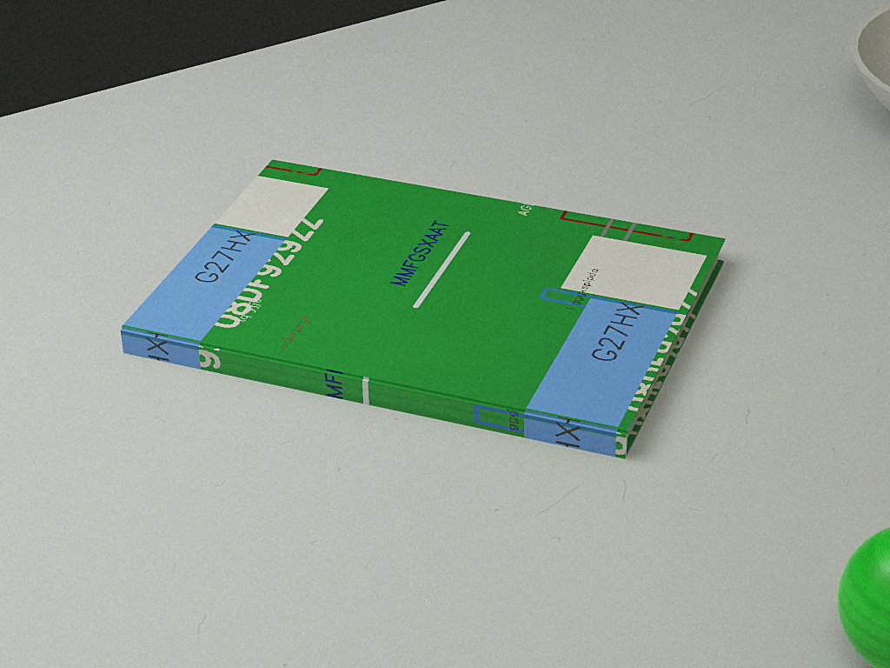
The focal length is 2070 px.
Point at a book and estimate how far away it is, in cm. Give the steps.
Pixel: (435, 304)
Edge pixels: (193, 247), (679, 349)
Apparent size = sqrt((679 - 193)**2 + (349 - 247)**2) = 497 px
Real size ~ 17.7 cm
Distance from the camera = focal length * real size / apparent size = 2070 * 17.7 / 497 = 73.7 cm
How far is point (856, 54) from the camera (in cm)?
81.0
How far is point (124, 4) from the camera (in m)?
2.442
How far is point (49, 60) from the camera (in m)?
2.325
